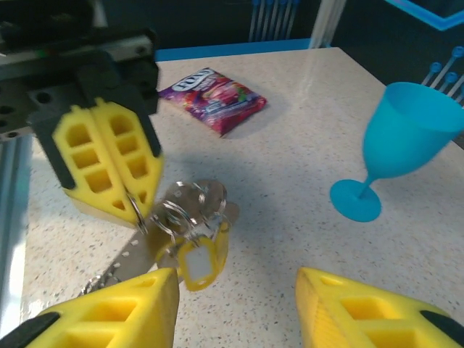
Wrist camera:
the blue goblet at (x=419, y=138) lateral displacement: 177 millimetres right
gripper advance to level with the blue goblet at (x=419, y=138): 192 millimetres
